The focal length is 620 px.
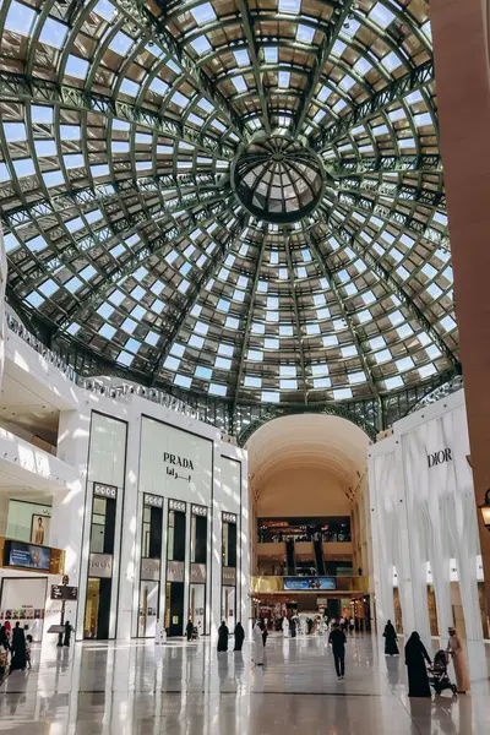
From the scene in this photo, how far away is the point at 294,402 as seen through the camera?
5897 centimetres

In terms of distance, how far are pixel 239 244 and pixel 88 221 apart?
11.1m

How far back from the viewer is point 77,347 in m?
49.4

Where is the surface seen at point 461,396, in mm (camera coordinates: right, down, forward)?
(14009, 1865, 40406)

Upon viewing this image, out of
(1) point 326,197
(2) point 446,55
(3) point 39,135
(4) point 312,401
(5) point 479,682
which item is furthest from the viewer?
(4) point 312,401

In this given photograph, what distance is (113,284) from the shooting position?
138 ft

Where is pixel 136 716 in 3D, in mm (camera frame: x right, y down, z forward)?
(-1840, 5916, 10586)

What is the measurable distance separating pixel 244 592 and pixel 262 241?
2785cm

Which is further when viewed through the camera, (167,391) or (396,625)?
(167,391)

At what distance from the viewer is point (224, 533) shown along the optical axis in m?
50.9

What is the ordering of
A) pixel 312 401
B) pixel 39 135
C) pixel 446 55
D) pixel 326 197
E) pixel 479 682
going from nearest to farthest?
pixel 446 55
pixel 479 682
pixel 39 135
pixel 326 197
pixel 312 401

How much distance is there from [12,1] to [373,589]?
178 ft

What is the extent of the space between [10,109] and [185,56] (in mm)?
8826

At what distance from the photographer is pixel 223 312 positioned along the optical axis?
50.3 meters

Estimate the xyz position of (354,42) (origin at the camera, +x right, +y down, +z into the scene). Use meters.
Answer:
(5.14, -15.25, 29.23)

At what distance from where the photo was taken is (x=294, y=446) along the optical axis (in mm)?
68812

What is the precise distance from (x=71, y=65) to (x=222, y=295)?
22474 millimetres

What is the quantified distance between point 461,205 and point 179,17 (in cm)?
2636

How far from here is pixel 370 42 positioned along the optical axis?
2919 centimetres

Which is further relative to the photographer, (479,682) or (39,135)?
(39,135)

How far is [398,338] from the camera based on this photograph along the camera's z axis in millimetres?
51469

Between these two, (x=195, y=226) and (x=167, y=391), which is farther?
(x=167, y=391)

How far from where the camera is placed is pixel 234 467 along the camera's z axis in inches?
2104
